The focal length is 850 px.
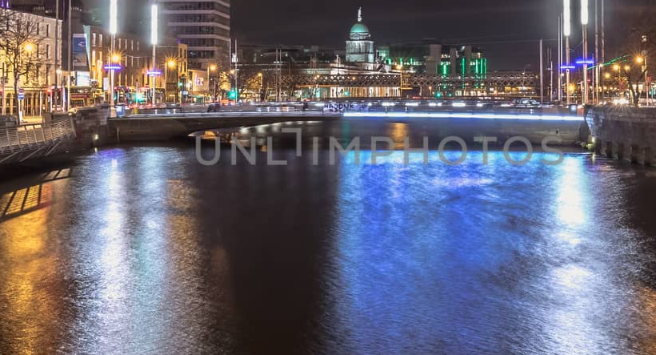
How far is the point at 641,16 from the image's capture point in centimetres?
7199

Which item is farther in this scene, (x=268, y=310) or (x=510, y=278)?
(x=510, y=278)

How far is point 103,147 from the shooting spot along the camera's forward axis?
247 feet

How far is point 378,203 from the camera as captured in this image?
1398 inches

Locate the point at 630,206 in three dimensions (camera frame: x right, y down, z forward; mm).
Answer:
(12390, 1185, 34470)

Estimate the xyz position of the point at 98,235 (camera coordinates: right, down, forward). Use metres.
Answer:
(-7.00, 1.75, 26.76)

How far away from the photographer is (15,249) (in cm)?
2396

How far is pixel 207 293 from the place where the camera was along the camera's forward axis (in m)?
18.1

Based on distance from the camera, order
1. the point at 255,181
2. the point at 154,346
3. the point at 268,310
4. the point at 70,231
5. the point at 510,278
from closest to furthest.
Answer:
the point at 154,346, the point at 268,310, the point at 510,278, the point at 70,231, the point at 255,181

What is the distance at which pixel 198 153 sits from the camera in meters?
67.4

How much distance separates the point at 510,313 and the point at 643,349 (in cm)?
320

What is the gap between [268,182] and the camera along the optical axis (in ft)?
144

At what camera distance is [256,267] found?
21354 millimetres

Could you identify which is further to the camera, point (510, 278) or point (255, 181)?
point (255, 181)

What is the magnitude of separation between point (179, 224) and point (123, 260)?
22.7 ft

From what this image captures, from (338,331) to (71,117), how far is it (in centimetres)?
5806

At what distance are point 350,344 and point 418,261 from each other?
8.42 metres

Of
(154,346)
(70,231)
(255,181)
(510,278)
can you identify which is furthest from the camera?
(255,181)

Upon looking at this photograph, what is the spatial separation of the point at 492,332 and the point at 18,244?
15.4 m

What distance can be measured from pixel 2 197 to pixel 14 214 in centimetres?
584

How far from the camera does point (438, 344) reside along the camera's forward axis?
553 inches

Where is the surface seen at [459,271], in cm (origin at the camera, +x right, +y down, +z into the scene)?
(324, 229, 2093)

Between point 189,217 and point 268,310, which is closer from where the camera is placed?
point 268,310
